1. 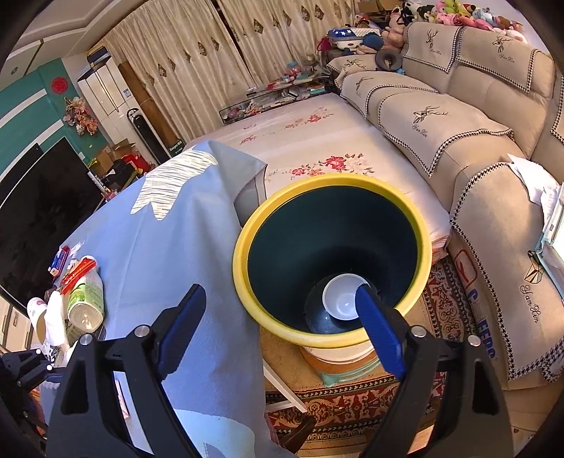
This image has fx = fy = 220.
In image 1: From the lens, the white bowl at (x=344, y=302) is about 38 centimetres away.
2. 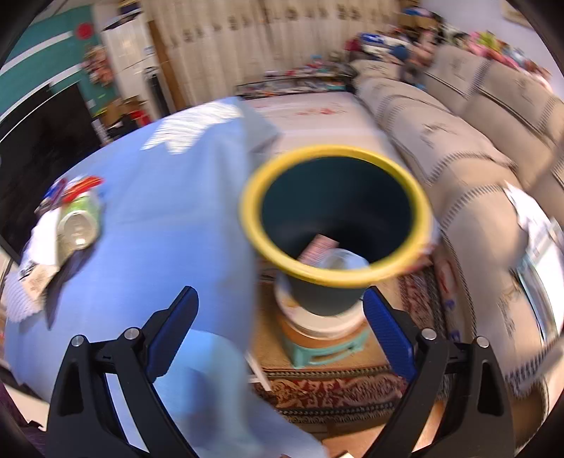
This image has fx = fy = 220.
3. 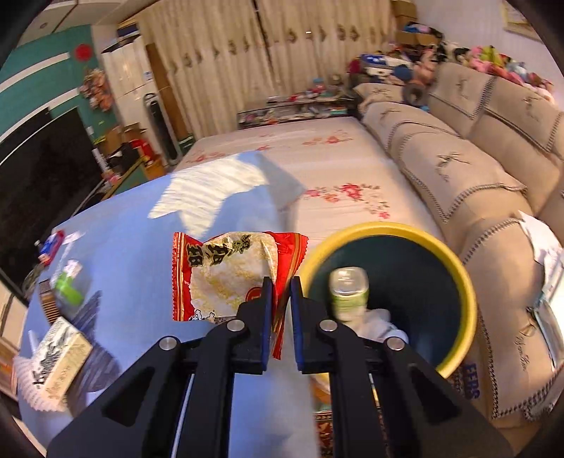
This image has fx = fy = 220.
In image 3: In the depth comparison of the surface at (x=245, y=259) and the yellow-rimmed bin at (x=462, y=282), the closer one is the surface at (x=245, y=259).
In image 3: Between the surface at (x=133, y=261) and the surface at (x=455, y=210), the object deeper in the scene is the surface at (x=455, y=210).
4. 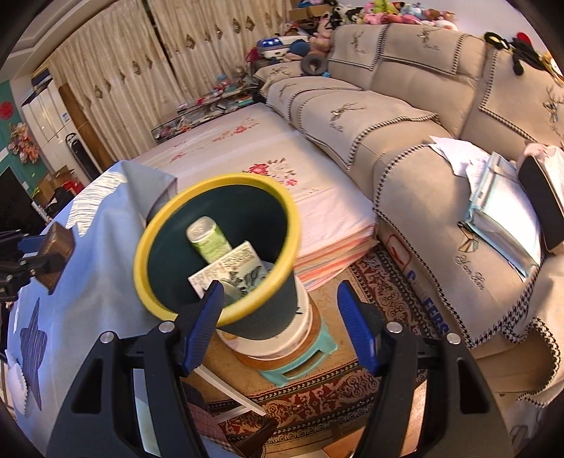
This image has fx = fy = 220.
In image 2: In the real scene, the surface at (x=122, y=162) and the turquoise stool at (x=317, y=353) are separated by 61 centimetres, point to point.
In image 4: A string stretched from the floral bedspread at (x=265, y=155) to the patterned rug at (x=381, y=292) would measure 100 centimetres.
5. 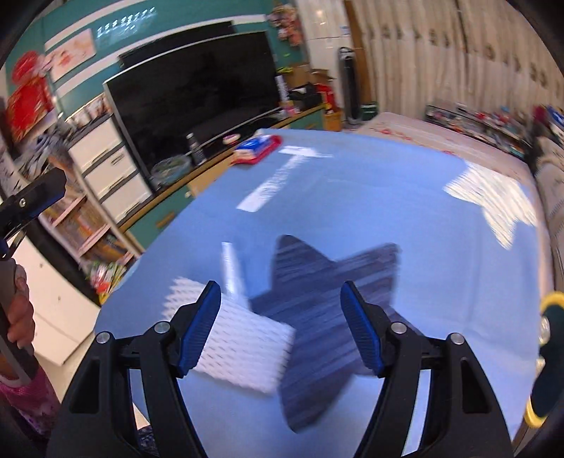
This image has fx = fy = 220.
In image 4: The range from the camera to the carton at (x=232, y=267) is 33 centimetres.
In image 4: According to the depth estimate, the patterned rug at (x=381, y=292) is 81 centimetres from the camera.
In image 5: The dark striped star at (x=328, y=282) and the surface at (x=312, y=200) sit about 14 centimetres from each other.
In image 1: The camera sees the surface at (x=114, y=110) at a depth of 167 centimetres.
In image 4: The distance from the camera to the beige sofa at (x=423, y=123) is 72 centimetres.
